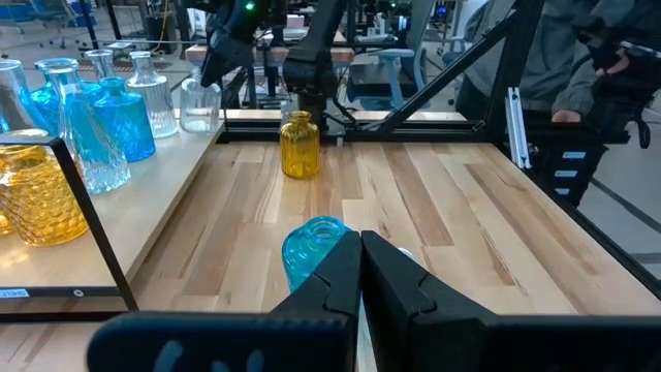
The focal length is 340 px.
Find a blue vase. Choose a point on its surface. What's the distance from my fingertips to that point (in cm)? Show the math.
Where the fingertips would meet: pixel (363, 247), depth ≈ 11.0 cm
Blue vase: pixel (313, 239), depth ≈ 27.4 cm
Forward = object depth - fingertip depth = 27.4 - 11.0 = 16.4 cm
Right of the fingertips ≈ -2.6 cm
Down from the fingertips ≈ 2.2 cm
Straight-line distance = √(forward² + right² + down²) = √(16.4² + (-2.6)² + 2.2²) = 16.7 cm
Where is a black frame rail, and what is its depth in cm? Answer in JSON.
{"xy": [120, 290], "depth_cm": 28.6}
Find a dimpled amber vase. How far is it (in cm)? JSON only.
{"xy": [39, 208], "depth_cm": 31.0}
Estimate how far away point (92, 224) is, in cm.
24.7
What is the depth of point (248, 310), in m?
0.320
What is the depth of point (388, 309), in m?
0.072
